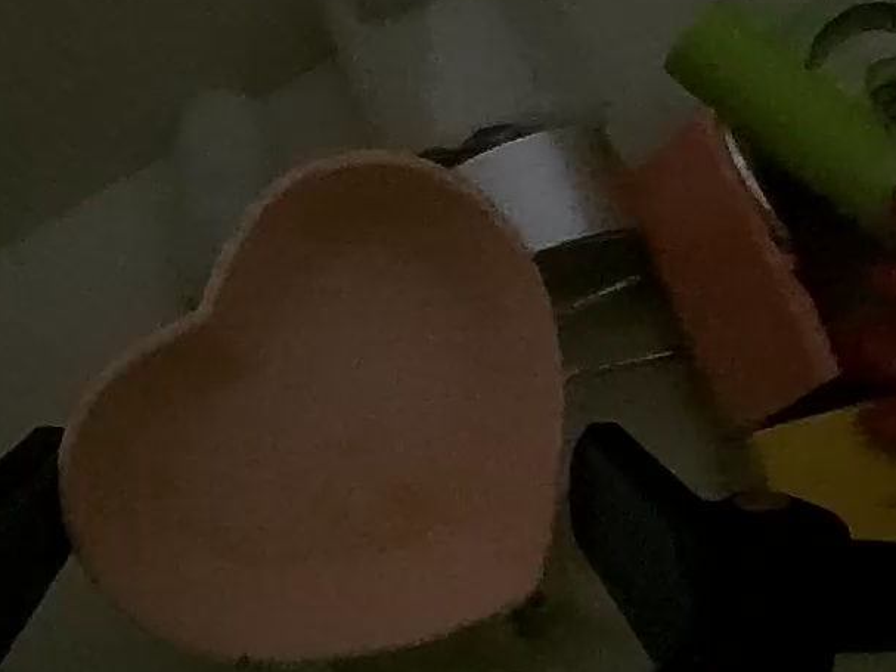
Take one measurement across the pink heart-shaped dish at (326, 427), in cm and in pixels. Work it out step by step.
Actual size ≈ 6.9 cm
Edge pixels: (175, 648), (525, 247)
Apparent size = √((525 - 175)² + (648 - 247)²) = 532 px
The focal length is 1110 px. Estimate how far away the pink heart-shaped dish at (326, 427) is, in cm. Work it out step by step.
Distance = focal length × actual size / apparent size = 1110 × 6.9 / 532 = 14.4 cm
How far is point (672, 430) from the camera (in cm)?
18.1
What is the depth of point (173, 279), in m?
0.21
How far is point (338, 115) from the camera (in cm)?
21.4
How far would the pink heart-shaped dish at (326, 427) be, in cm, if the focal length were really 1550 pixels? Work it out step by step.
Distance = focal length × actual size / apparent size = 1550 × 6.9 / 532 = 20.1 cm
